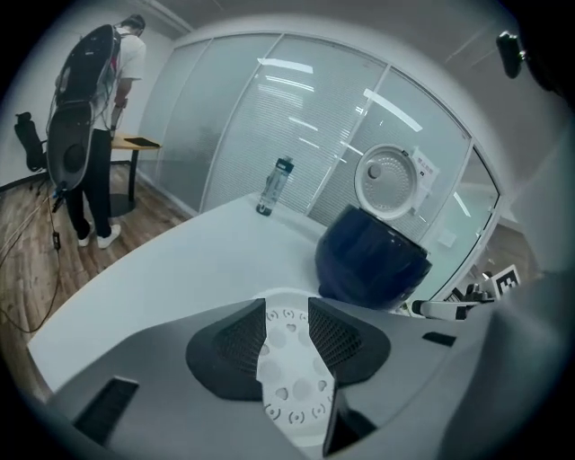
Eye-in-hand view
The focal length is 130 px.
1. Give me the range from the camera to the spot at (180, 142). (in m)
1.229 m
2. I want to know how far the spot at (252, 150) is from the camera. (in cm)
111.0 cm
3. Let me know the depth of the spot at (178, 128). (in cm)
116.9 cm
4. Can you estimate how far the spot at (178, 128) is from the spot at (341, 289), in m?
2.232 m
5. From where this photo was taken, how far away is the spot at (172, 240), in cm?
23.3 cm
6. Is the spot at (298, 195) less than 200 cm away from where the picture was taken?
Yes
